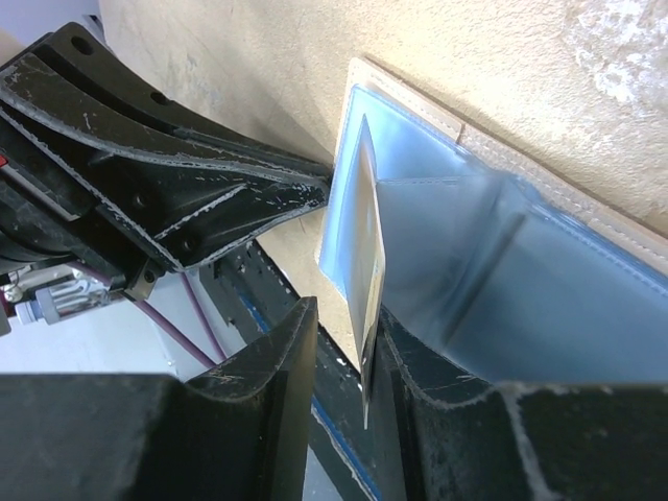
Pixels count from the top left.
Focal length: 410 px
> Which sits further from the lens, the spot at pixel 558,316 or the spot at pixel 408,97?
the spot at pixel 408,97
> Which sits further from the lens, the spot at pixel 464,293 or the spot at pixel 27,334?
the spot at pixel 27,334
> For this image, determine the depth of the spot at pixel 94,82.
15.4 cm
> Estimate the distance that separates the spot at pixel 94,82 and the spot at pixel 358,142.
10.3 cm
